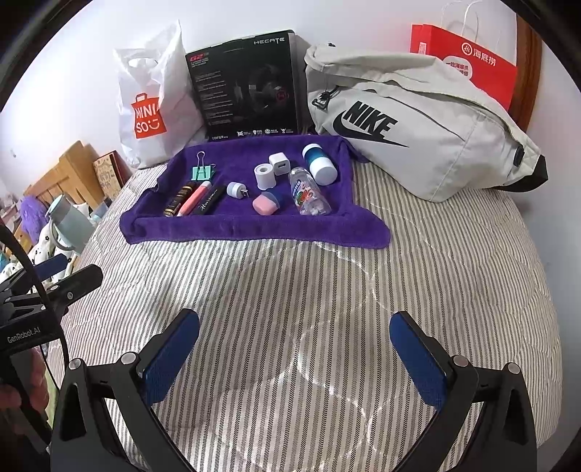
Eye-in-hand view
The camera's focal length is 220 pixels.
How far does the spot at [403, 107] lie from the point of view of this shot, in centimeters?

24.0 cm.

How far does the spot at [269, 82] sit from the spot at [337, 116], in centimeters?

15.1 cm.

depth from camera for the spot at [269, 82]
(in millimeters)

338 mm.

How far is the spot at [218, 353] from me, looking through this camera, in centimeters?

20.2 cm.

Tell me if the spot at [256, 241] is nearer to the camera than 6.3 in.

No.

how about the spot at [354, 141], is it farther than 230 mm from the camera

Yes.

